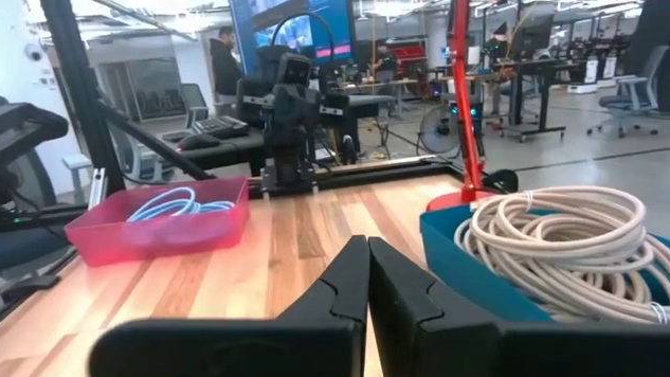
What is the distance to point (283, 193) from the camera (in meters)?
0.75

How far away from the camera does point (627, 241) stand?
0.28 meters

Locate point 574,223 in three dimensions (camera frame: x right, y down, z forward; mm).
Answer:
(251, 37, 356)

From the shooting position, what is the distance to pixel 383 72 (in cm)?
494.7

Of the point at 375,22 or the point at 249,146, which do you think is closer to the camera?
the point at 249,146

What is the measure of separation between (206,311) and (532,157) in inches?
168.79

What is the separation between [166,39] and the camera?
4333 millimetres

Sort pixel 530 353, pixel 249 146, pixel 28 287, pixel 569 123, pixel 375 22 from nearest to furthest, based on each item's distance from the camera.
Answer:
pixel 530 353, pixel 28 287, pixel 249 146, pixel 375 22, pixel 569 123

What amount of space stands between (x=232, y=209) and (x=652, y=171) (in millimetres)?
4048

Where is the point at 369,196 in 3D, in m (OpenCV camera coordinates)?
(0.072, 0.016, 0.708)

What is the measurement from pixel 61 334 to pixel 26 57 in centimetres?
459.7

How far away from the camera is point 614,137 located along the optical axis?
14.133ft

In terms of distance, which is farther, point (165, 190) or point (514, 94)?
point (514, 94)

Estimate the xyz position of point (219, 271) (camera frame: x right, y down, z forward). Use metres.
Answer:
(-0.162, 0.117, 0.480)

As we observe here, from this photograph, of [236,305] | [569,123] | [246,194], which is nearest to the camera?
[236,305]

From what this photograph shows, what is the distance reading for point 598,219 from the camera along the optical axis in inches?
13.66

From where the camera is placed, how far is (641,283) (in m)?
0.31

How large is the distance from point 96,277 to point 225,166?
59.1 centimetres

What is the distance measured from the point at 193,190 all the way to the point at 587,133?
5.39 meters

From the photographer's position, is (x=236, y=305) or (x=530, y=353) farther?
(x=236, y=305)

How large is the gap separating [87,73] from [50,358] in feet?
1.70

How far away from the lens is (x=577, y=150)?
3.96 m

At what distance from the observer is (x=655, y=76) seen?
4301mm
